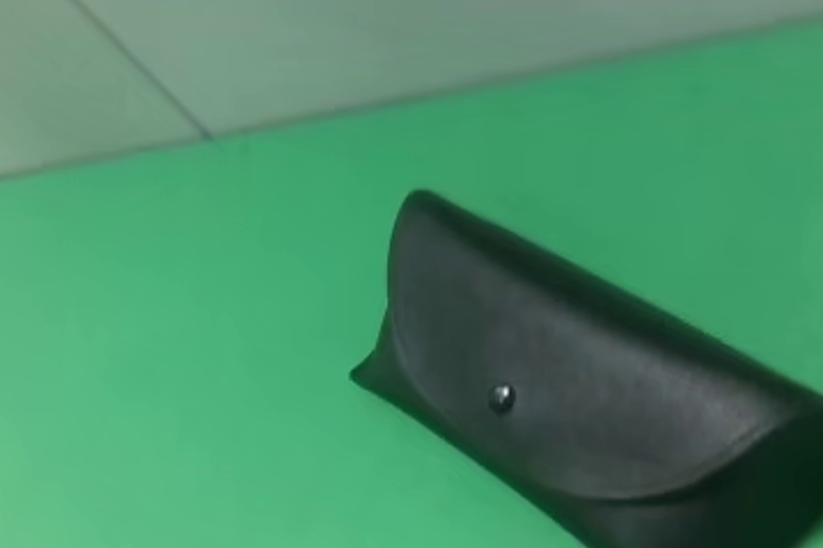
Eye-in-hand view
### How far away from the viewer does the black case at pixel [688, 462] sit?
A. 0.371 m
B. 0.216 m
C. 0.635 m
A

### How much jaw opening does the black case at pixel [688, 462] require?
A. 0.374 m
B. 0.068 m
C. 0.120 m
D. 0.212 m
B

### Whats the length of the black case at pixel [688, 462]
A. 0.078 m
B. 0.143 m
B

